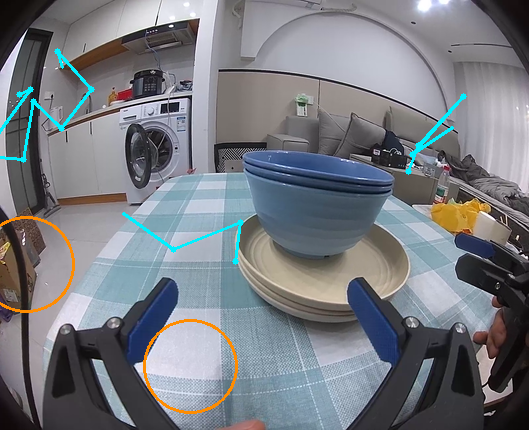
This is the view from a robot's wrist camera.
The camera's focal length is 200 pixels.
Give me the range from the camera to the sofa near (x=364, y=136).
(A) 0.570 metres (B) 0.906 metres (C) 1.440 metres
(C)
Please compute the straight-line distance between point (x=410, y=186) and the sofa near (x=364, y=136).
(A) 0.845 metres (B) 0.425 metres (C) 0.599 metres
(A)
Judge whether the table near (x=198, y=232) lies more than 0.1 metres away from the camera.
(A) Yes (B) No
(A)
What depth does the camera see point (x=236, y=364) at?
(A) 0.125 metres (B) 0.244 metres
(A)
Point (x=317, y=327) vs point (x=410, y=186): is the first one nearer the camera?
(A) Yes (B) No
(A)
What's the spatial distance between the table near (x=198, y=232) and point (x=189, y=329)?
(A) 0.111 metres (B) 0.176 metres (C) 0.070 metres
(B)
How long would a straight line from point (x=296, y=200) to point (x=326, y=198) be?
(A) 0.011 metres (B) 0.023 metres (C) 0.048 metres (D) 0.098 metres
(B)
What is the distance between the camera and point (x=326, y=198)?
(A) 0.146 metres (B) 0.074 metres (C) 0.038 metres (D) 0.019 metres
(A)
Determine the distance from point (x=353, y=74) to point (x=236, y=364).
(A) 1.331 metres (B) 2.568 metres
(B)
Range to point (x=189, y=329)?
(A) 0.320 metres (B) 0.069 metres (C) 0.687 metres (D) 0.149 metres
(D)
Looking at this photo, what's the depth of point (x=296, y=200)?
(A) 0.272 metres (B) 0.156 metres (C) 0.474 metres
(B)
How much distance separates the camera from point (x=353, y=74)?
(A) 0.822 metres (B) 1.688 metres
(B)
